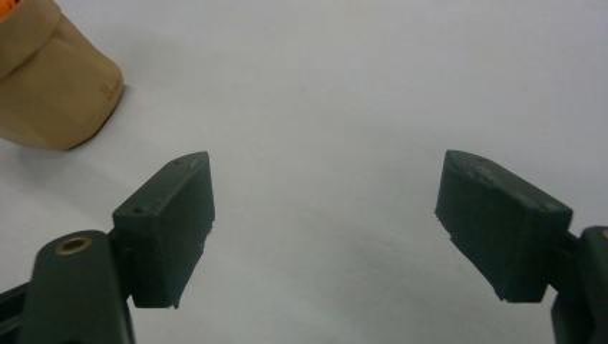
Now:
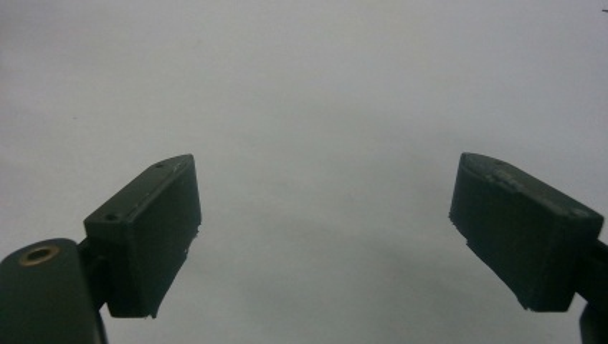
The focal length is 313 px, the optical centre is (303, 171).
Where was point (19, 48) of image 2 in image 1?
[150, 88]
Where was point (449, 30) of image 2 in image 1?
[569, 85]
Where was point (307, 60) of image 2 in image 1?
[412, 112]
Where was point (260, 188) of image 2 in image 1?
[369, 245]
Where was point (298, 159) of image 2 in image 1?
[407, 219]
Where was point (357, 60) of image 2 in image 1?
[465, 115]
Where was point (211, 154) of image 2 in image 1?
[320, 204]
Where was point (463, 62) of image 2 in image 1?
[588, 122]
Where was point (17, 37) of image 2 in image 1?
[149, 78]
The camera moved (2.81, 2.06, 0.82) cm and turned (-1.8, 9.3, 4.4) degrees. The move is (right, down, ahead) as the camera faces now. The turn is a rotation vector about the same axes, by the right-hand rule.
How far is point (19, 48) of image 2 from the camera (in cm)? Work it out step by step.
Match in image 1: (150, 88)
Lens distortion: small
Without the rotation = (150, 88) rotated by (1.8, -9.3, -4.4) degrees = (72, 84)
Shift in x = 72 − 19 = 53 px
Pixels from centre = 72 − 303 = -231 px
Depth = (focal length × move right − pixels from centre × move ahead) ÷ shift = (313 × 2.81 − (-231) × 0.82) ÷ 53 = (879.53 − (-189.42)) ÷ 53 = 1068.95 ÷ 53 = 20.2 cm
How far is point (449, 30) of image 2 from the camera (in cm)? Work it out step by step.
Match in image 1: (569, 85)
Lens distortion: small
Without the rotation = (569, 85) rotated by (1.8, -9.3, -4.4) degrees = (487, 68)
Shift in x = 487 − 449 = 38 px
Pixels from centre = 487 − 303 = 184 px
Depth = (focal length × move right − pixels from centre × move ahead) ÷ shift = (313 × 2.81 − 184 × 0.82) ÷ 38 = (879.53 − 150.88) ÷ 38 = 728.65 ÷ 38 = 19.2 cm
